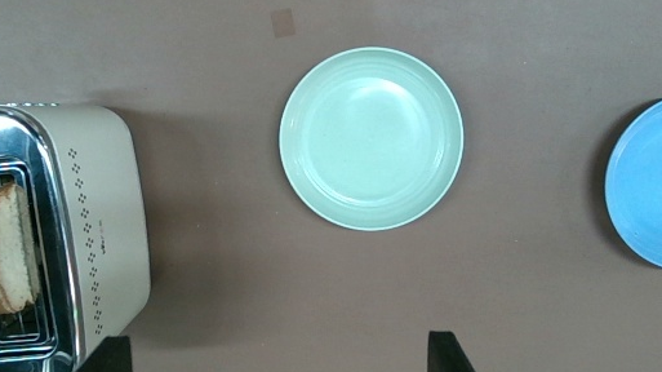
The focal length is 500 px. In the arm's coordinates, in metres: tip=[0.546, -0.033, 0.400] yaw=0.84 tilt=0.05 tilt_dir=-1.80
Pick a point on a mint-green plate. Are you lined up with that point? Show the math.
Mint-green plate: pixel (372, 138)
Going straight down, the gripper lands at: (320, 171)
Error right in the image ≈ 0.057 m
Error up in the image ≈ 0.035 m
Image right, in the arm's axes = (cos(yaw), sin(yaw)) = (cos(0.84), sin(0.84)) = (0.667, 0.745)
Image up, in the arm's axes = (-sin(yaw), cos(yaw)) = (-0.745, 0.667)
Move = error right × image right + error up × image up = 0.057 × (0.667, 0.745) + 0.035 × (-0.745, 0.667) = (0.012, 0.066) m
New position = tip + move = (0.546, -0.033) + (0.012, 0.066) = (0.558, 0.033) m
Distance to move = √(0.012² + 0.066²) = 0.067 m
Lined up (within 0.02 m)? 0.067 ≥ 0.02, so no
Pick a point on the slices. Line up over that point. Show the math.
Slices: pixel (8, 248)
Going straight down, the gripper lands at: (320, 171)
Error right in the image ≈ -0.232 m
Error up in the image ≈ -0.026 m
Image right, in the arm's axes = (cos(yaw), sin(yaw)) = (cos(0.84), sin(0.84)) = (0.667, 0.745)
Image up, in the arm's axes = (-sin(yaw), cos(yaw)) = (-0.745, 0.667)
Move = error right × image right + error up × image up = -0.232 × (0.667, 0.745) + (-0.026) × (-0.745, 0.667) = (-0.135, -0.190) m
New position = tip + move = (0.546, -0.033) + (-0.135, -0.190) = (0.411, -0.223) m
Distance to move = √((-0.135)² + (-0.190)²) = 0.233 m
Lined up already (within 0.02 m)? 0.233 ≥ 0.02, so no
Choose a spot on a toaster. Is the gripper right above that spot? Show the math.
Toaster: pixel (97, 215)
Going straight down, the gripper lands at: (320, 171)
Error right in the image ≈ -0.201 m
Error up in the image ≈ -0.019 m
Image right, in the arm's axes = (cos(yaw), sin(yaw)) = (cos(0.84), sin(0.84)) = (0.667, 0.745)
Image up, in the arm's axes = (-sin(yaw), cos(yaw)) = (-0.745, 0.667)
Move = error right × image right + error up × image up = -0.201 × (0.667, 0.745) + (-0.019) × (-0.745, 0.667) = (-0.120, -0.162) m
New position = tip + move = (0.546, -0.033) + (-0.120, -0.162) = (0.426, -0.195) m
Distance to move = √((-0.120)² + (-0.162)²) = 0.202 m
Lined up (within 0.02 m)? 0.202 ≥ 0.02, so no
